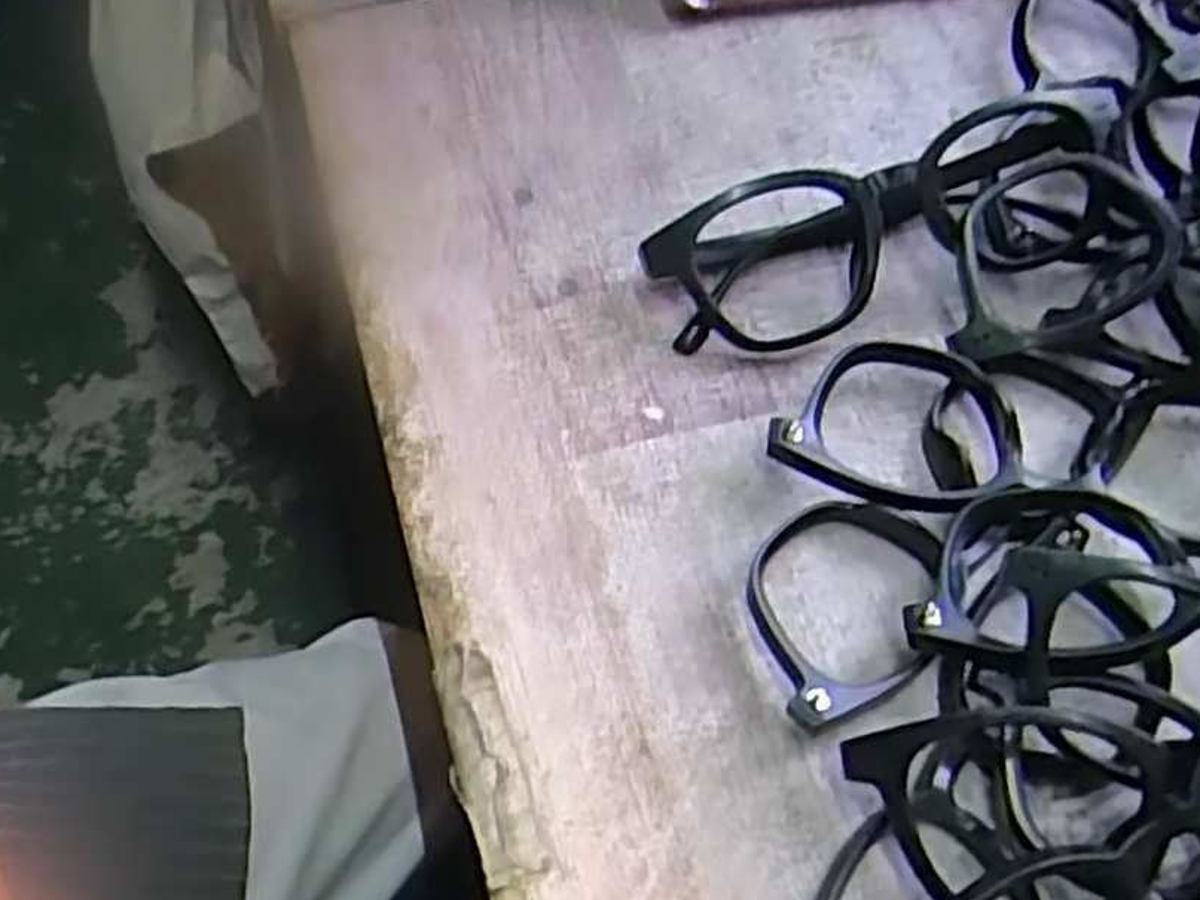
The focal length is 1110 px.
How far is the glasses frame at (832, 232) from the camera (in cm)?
31.7
